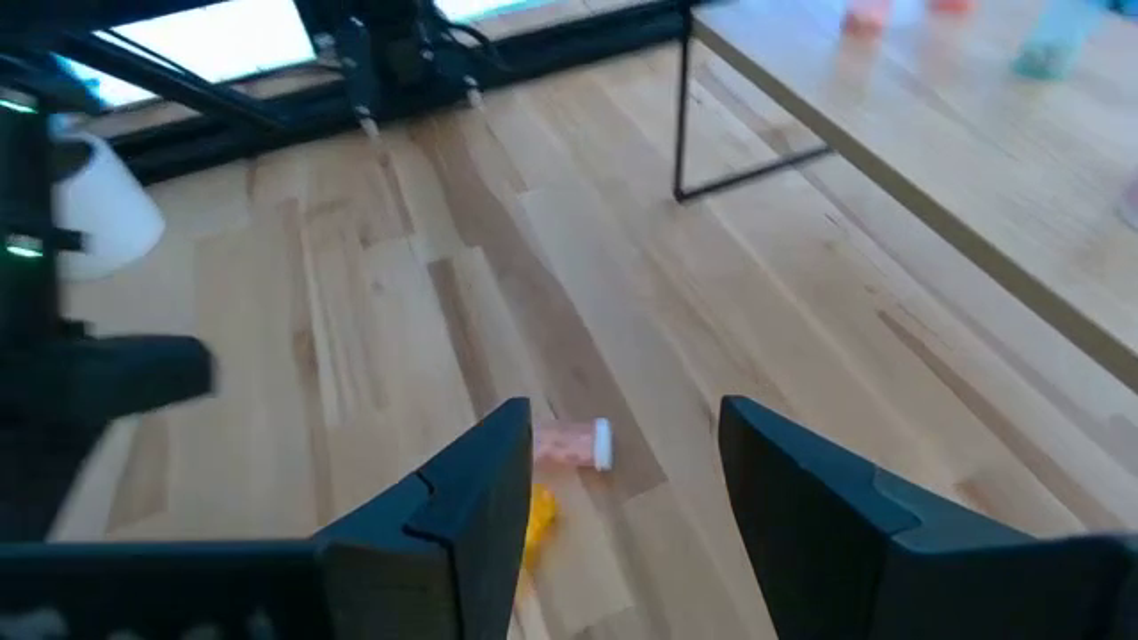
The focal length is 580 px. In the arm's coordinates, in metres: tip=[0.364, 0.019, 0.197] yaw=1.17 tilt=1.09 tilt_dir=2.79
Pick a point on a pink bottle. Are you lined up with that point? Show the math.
Pink bottle: pixel (573, 443)
Going straight down, the gripper lands: below the image
Offset right in the image ≈ -0.034 m
Offset up in the image ≈ 0.105 m
Image right, in the arm's axes = (cos(yaw), sin(yaw)) = (cos(1.17), sin(1.17)) = (0.390, 0.921)
Image up, in the arm's axes = (-sin(yaw), cos(yaw)) = (-0.921, 0.390)
Move = offset right × image right + offset up × image up = -0.034 × (0.390, 0.921) + 0.105 × (-0.921, 0.390) = (-0.110, 0.010) m
New position = tip + move = (0.364, 0.019) + (-0.110, 0.010) = (0.254, 0.029) m
Distance to move = √((-0.110)² + 0.010²) = 0.110 m
Lined up (within 0.02 m)? 0.110 ≥ 0.02, so no
